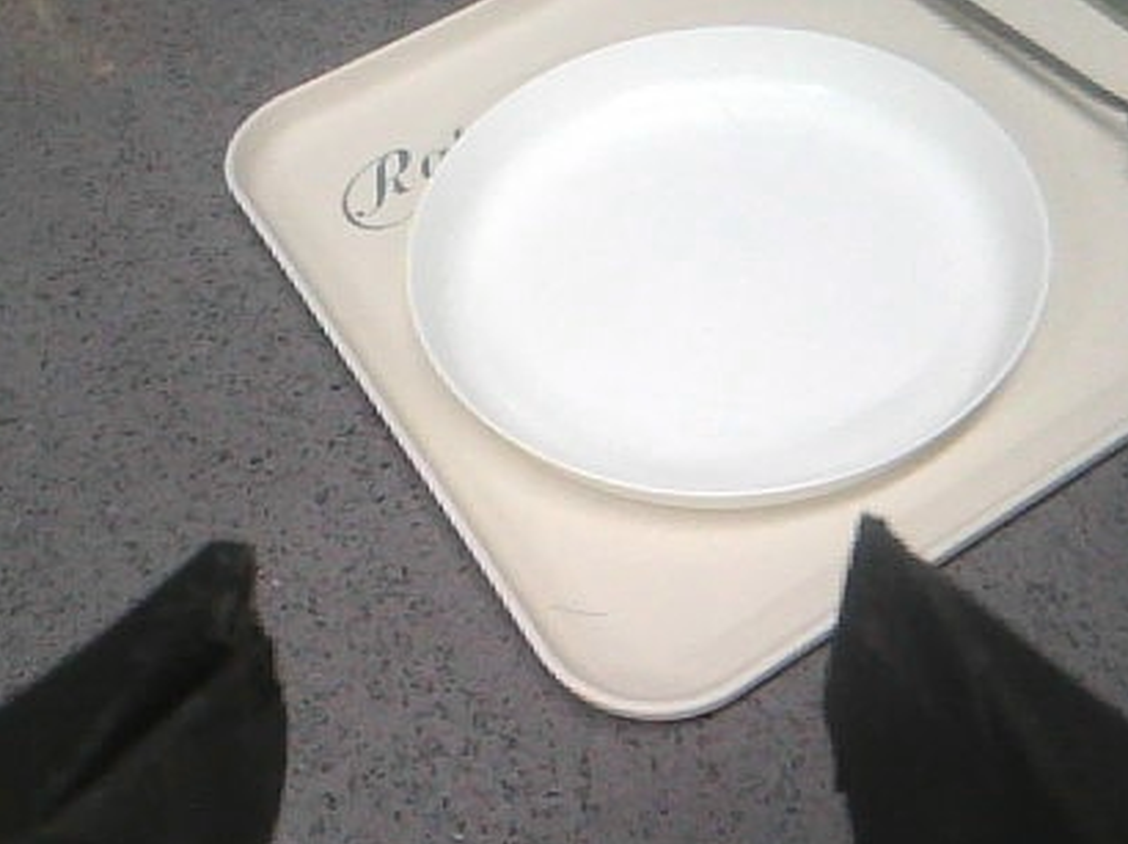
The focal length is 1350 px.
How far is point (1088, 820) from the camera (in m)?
0.07
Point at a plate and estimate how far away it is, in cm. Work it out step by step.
Pixel: (724, 268)
Endpoints: (408, 266), (1046, 266)
Apparent span = 1046 - 408 = 638 px
Actual span ≈ 18.2 cm
Distance = focal length × actual span / apparent span = 1350 × 18.2 / 638 = 38.5 cm
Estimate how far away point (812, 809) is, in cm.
30.4
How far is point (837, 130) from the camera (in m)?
0.43
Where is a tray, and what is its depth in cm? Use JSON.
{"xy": [653, 606], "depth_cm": 33.9}
